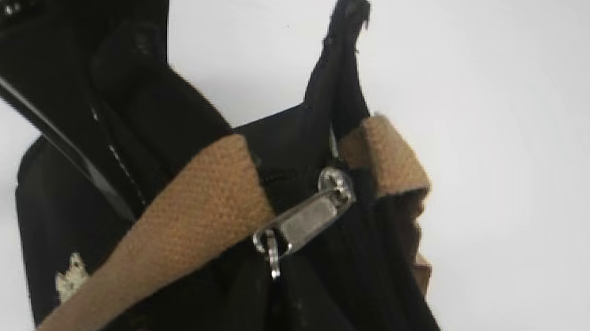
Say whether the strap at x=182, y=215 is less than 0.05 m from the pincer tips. yes
